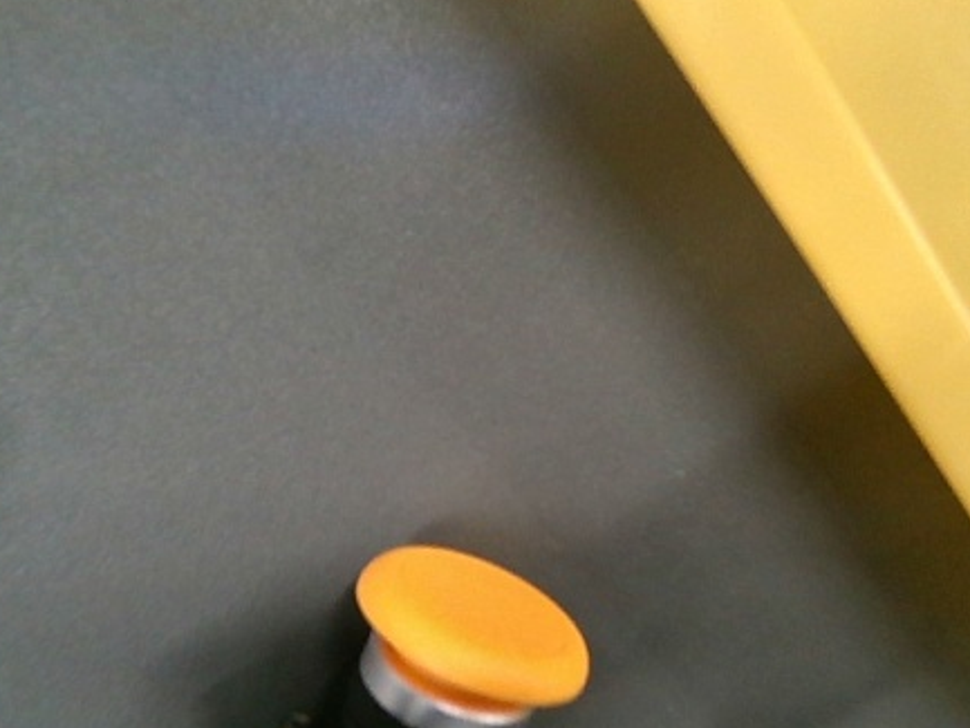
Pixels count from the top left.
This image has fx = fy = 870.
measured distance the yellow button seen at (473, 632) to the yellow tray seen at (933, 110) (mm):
113
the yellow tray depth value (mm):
140
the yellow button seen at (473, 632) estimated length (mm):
40
